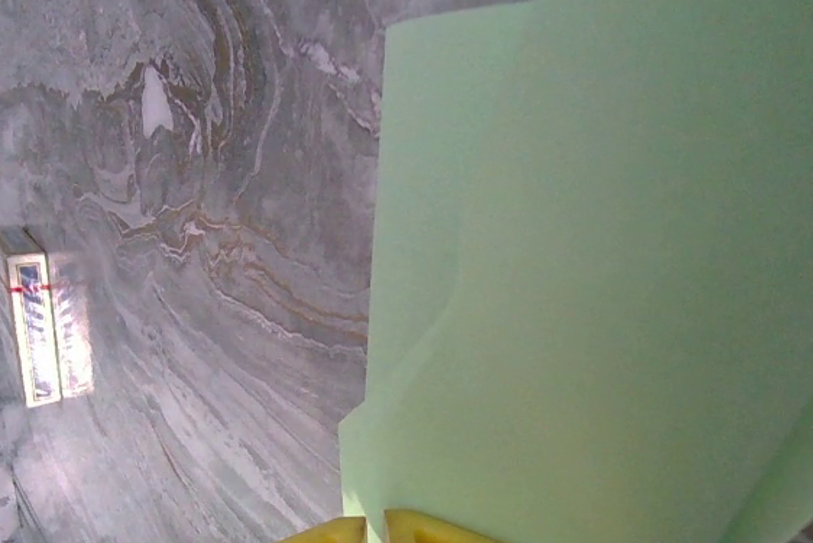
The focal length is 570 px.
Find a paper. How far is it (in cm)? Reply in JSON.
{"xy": [599, 351], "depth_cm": 6.4}
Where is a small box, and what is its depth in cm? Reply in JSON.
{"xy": [18, 259], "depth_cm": 28.4}
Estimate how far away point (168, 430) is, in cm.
18.7
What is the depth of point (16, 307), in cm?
28.9
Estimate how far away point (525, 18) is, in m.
0.065
